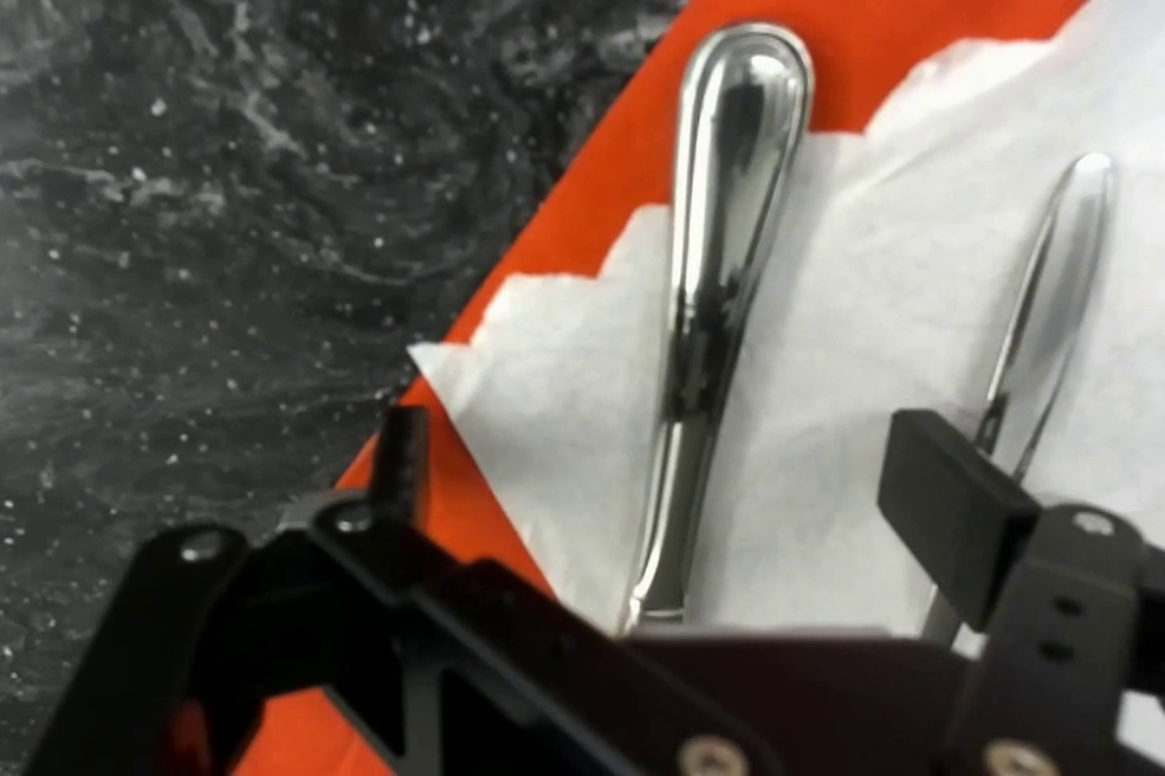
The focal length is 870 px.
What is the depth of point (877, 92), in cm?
14.7
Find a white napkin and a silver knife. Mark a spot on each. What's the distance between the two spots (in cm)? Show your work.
White napkin: pixel (916, 200), depth ≈ 15.1 cm
Silver knife: pixel (1037, 346), depth ≈ 15.6 cm
Gap in the image plane ≈ 3.5 cm
Depth gap = 15.6 − 15.1 = 0.5 cm
Total distance = √(gap in the image plane² + depth gap²) = √(3.5² + 0.5²) = 3.5 cm
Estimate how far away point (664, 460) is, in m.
0.163
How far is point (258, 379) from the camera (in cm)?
16.3
